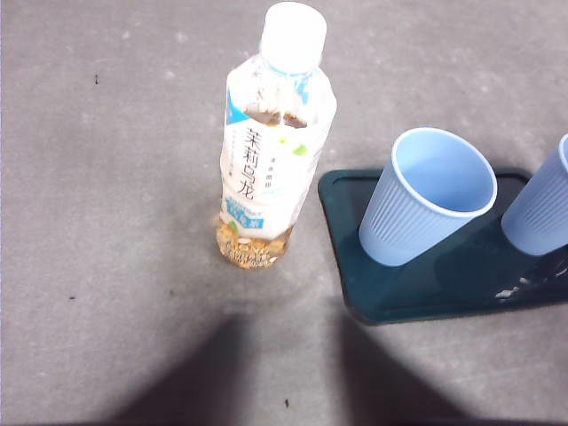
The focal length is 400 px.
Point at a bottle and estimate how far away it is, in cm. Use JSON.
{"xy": [280, 99], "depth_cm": 21.2}
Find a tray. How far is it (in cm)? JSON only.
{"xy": [472, 272], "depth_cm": 38.4}
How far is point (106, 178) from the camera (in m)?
0.36
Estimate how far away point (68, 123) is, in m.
0.39
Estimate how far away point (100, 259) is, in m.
0.33
